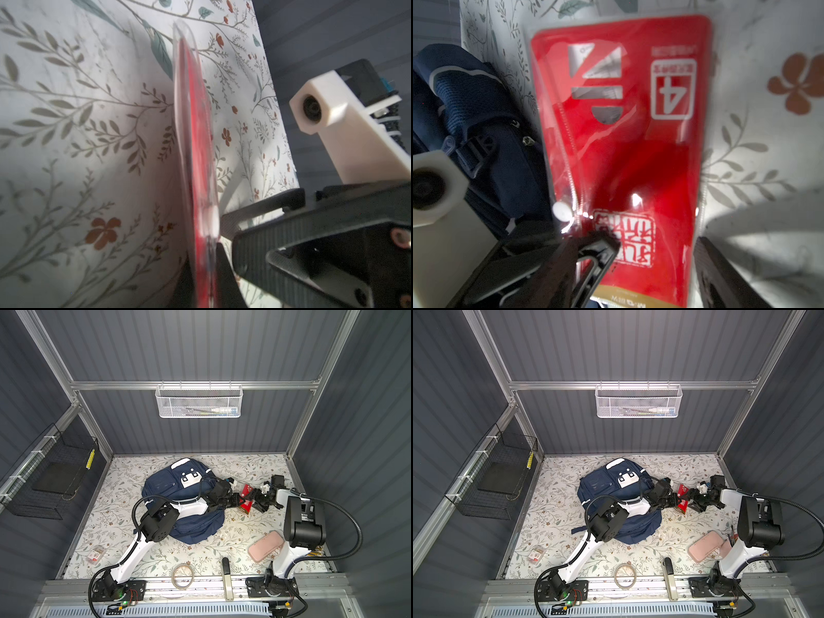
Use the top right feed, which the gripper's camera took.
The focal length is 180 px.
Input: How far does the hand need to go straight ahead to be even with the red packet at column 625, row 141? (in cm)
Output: 1.9
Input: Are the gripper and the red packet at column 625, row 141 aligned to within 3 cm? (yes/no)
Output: no
